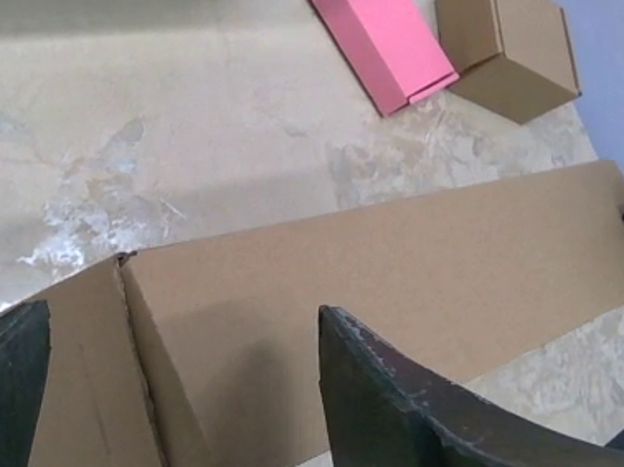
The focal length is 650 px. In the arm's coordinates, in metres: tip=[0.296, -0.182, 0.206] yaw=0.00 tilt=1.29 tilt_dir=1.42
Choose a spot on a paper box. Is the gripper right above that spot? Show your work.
Paper box: pixel (182, 391)
Where the gripper would land: (177, 319)
Offset right in the image ~ 0.001 m
Offset up in the image ~ -0.017 m
Image right, in the arm's axes = (cos(yaw), sin(yaw)) = (cos(0.00), sin(0.00)) = (1.000, 0.000)
Image up, in the arm's axes = (-sin(yaw), cos(yaw)) = (0.000, 1.000)
Move = offset right * image right + offset up * image up = 0.001 * (1.000, 0.000) + (-0.017) * (0.000, 1.000) = (0.001, -0.017) m
Goal = tip + move = (0.296, -0.182) + (0.001, -0.017) = (0.297, -0.199) m
Length of the move = sqrt(0.001**2 + (-0.017)**2) = 0.017 m
Lined up (within 0.02 m)? 0.017 < 0.02, so yes
